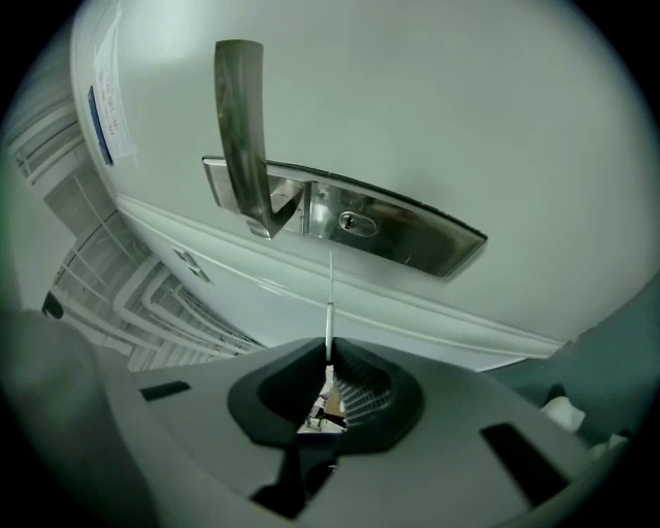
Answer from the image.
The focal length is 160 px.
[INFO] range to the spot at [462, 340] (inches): 10
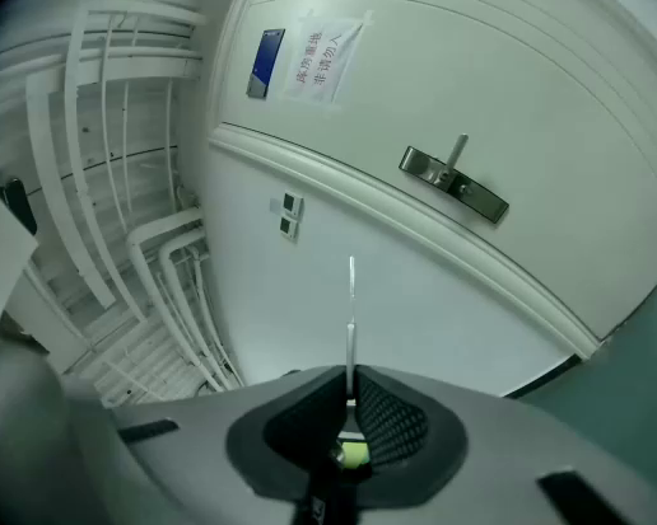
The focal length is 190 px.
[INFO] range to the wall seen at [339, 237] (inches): 29
